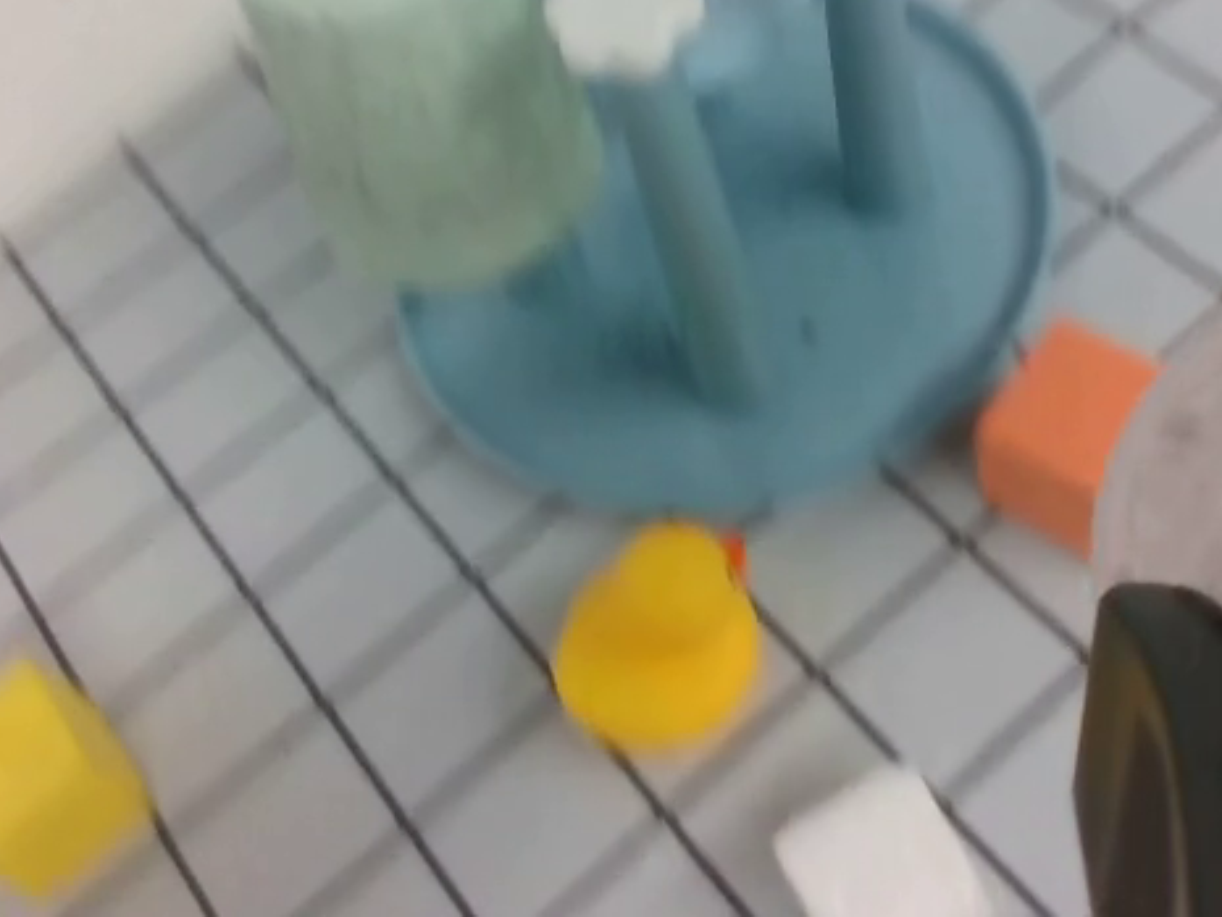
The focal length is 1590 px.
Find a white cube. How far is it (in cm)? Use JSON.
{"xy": [884, 855], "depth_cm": 33.1}
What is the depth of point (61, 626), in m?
0.445
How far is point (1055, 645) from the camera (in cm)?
37.9
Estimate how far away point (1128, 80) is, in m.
0.471
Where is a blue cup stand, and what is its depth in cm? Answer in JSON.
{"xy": [963, 274], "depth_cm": 44.2}
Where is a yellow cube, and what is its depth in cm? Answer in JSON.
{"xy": [32, 773], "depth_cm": 38.3}
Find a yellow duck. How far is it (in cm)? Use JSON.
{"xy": [663, 645], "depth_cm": 37.6}
